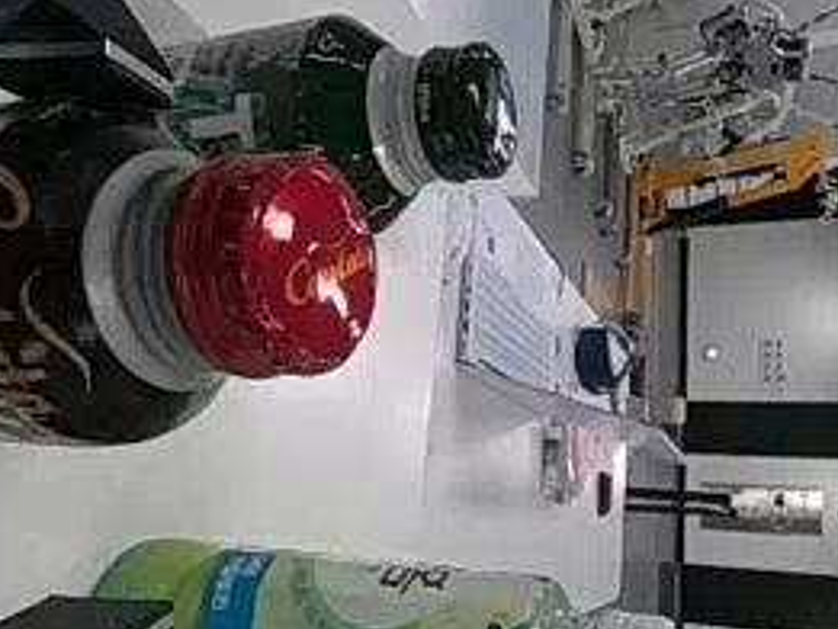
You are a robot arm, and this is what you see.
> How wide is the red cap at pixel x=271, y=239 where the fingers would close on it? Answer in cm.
Approximately 3.7 cm.
